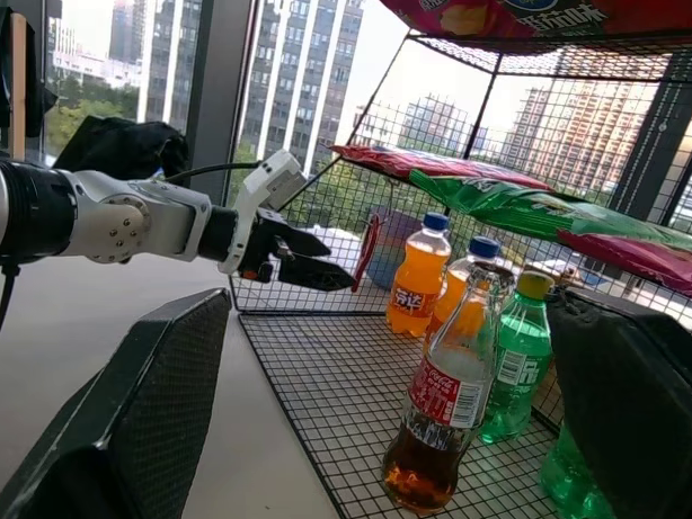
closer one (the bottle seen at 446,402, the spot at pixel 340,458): bottle seen at 446,402
